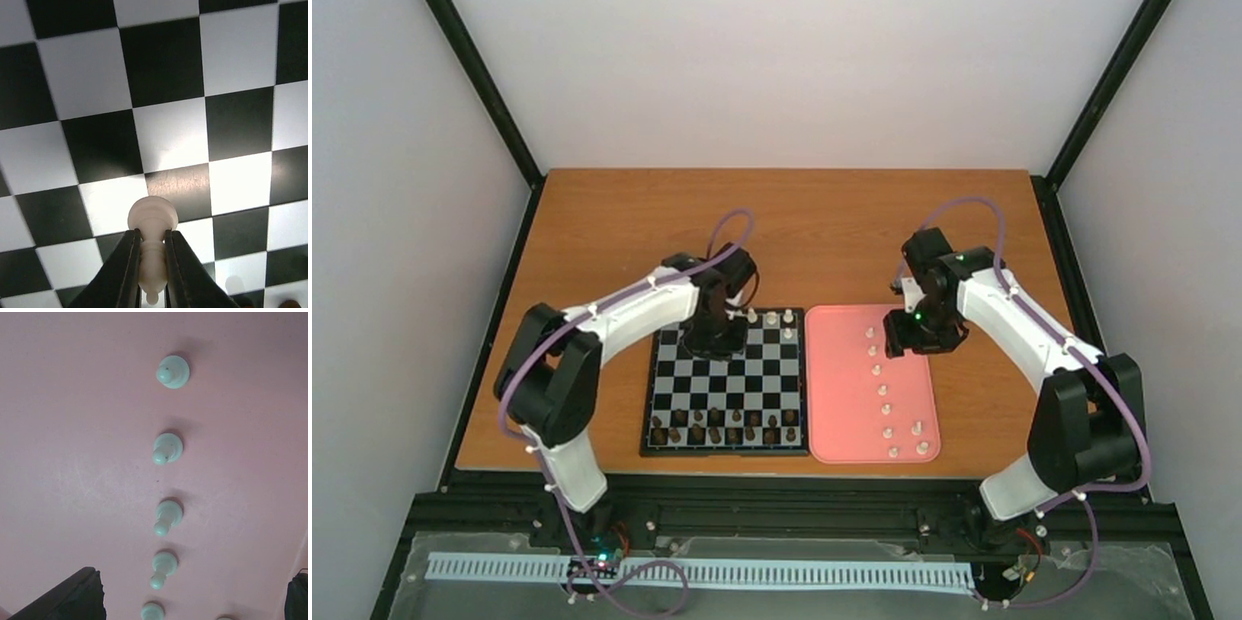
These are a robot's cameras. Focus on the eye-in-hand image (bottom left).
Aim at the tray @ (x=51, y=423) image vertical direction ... up
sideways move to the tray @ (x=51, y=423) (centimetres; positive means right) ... -8
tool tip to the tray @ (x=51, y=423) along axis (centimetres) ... 11
